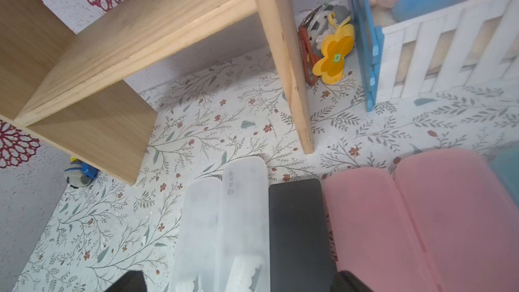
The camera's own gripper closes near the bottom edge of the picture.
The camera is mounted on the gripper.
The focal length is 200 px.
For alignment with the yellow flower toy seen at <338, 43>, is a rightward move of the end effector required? Yes.
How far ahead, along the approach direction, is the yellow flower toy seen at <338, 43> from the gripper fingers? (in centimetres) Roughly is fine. 29 centimetres.
